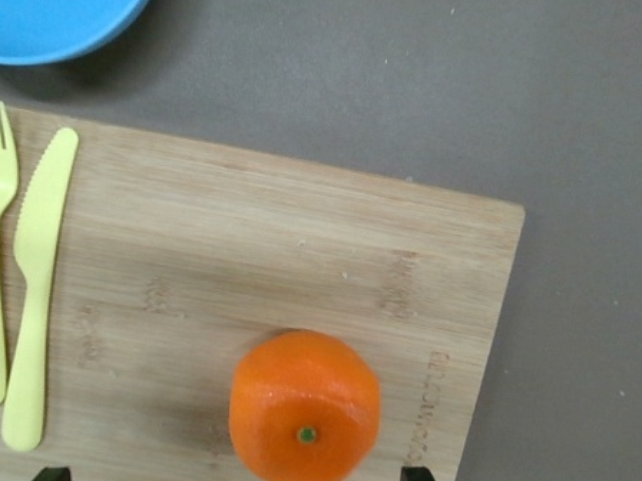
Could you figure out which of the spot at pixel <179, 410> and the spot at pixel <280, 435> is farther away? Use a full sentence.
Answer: Of the two, the spot at pixel <179, 410> and the spot at pixel <280, 435>, the farther is the spot at pixel <179, 410>.
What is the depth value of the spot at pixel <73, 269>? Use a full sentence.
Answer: The spot at pixel <73, 269> has a depth from the camera of 279 mm.
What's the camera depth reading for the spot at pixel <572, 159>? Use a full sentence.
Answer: The picture puts the spot at pixel <572, 159> at a depth of 311 mm.
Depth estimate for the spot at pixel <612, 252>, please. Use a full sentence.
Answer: From the viewpoint of this photo, the spot at pixel <612, 252> is 318 mm away.
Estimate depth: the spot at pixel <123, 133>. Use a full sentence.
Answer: In this image, the depth of the spot at pixel <123, 133> is roughly 274 mm.
